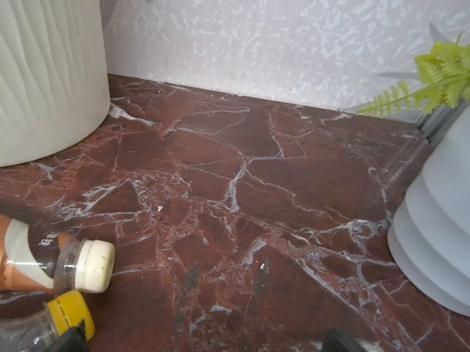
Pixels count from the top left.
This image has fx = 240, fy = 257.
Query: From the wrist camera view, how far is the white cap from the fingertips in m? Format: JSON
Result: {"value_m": 0.095}
